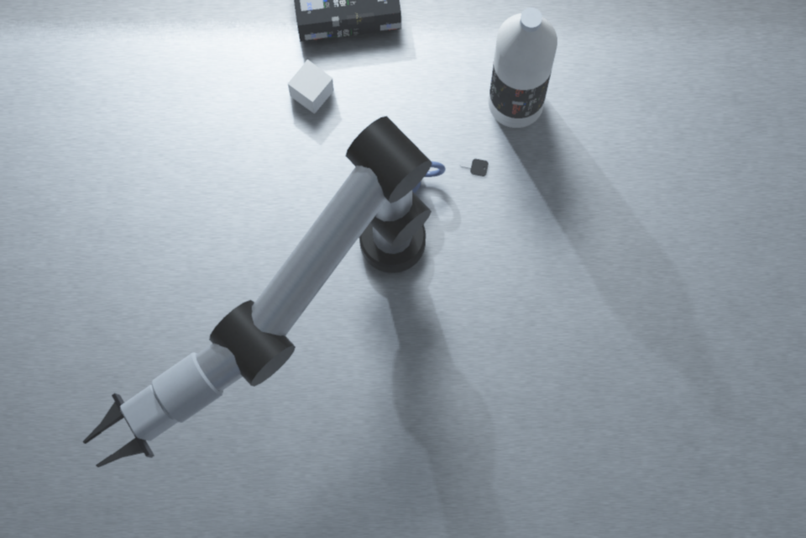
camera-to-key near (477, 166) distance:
2.45 m
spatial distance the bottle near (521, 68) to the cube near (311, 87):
0.37 m
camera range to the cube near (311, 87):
2.44 m
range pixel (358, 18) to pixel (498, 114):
0.27 m
